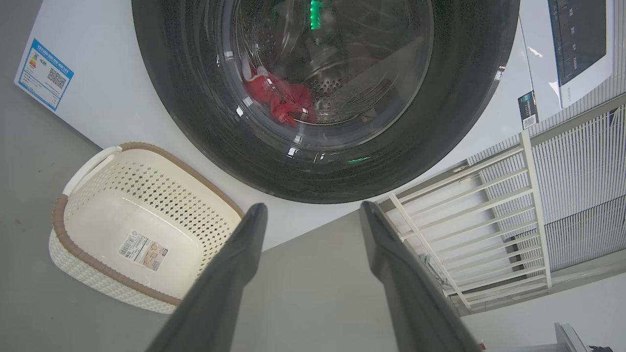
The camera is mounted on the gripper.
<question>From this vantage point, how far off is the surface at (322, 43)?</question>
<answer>0.401m</answer>
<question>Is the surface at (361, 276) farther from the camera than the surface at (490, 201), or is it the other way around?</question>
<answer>the surface at (490, 201)</answer>
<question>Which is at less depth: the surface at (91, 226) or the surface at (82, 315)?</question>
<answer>the surface at (82, 315)</answer>
